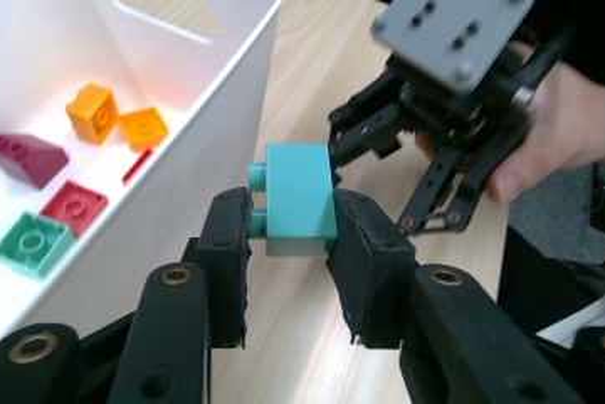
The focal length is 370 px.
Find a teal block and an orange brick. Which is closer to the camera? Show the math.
Teal block: pixel (39, 239), depth ≈ 22.3 cm
Orange brick: pixel (91, 111), depth ≈ 25.9 cm
Comparison: 22.3 < 25.9
Closer: teal block
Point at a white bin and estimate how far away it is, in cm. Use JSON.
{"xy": [4, 56], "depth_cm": 23.6}
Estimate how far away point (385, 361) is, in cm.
22.6
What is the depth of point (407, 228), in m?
0.193
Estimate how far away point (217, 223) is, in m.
0.084
